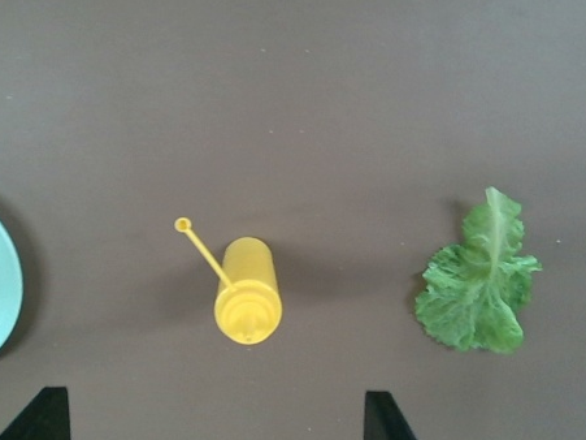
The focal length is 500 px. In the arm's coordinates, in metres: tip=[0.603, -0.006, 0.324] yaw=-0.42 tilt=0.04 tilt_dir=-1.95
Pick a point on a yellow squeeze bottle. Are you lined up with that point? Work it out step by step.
Yellow squeeze bottle: pixel (247, 303)
Where the gripper would land: (240, 228)
Gap right in the picture ≈ 0.007 m
Gap up in the picture ≈ -0.026 m
Picture right, in the arm's axes = (cos(yaw), sin(yaw)) = (cos(-0.42), sin(-0.42)) = (0.913, -0.408)
Picture up, in the arm's axes = (-sin(yaw), cos(yaw)) = (0.408, 0.913)
Move = gap right × picture right + gap up × picture up = 0.007 × (0.913, -0.408) + (-0.026) × (0.408, 0.913) = (-0.004, -0.027) m
Goal = tip + move = (0.603, -0.006) + (-0.004, -0.027) = (0.599, -0.033) m
Length of the move = √((-0.004)² + (-0.027)²) = 0.027 m
Lined up (within 0.02 m)? 0.027 ≥ 0.02, so no
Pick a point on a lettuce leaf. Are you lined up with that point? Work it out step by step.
Lettuce leaf: pixel (478, 280)
Where the gripper would land: (240, 228)
Gap right in the picture ≈ 0.226 m
Gap up in the picture ≈ -0.050 m
Picture right, in the arm's axes = (cos(yaw), sin(yaw)) = (cos(-0.42), sin(-0.42)) = (0.913, -0.408)
Picture up, in the arm's axes = (-sin(yaw), cos(yaw)) = (0.408, 0.913)
Move = gap right × picture right + gap up × picture up = 0.226 × (0.913, -0.408) + (-0.050) × (0.408, 0.913) = (0.186, -0.138) m
Goal = tip + move = (0.603, -0.006) + (0.186, -0.138) = (0.789, -0.144) m
Length of the move = √(0.186² + (-0.138)²) = 0.232 m
Lined up (within 0.02 m)? 0.232 ≥ 0.02, so no
